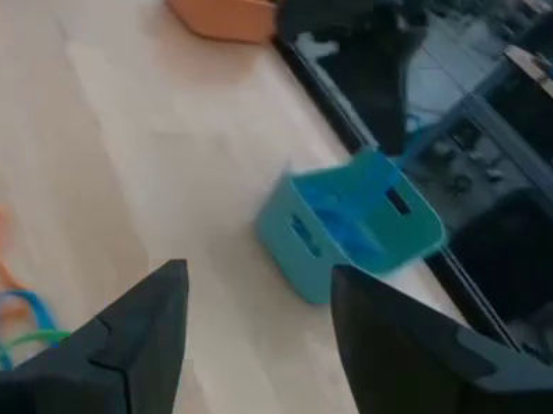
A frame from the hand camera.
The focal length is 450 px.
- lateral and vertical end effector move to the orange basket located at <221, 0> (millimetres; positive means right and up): -10, 83
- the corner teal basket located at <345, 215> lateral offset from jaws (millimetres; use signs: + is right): 105
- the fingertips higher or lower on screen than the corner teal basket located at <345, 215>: lower
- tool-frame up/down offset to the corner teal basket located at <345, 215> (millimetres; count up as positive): -106
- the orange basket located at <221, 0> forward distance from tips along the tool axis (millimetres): 418
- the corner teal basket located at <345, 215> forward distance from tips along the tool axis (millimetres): 291
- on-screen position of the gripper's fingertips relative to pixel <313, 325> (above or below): above
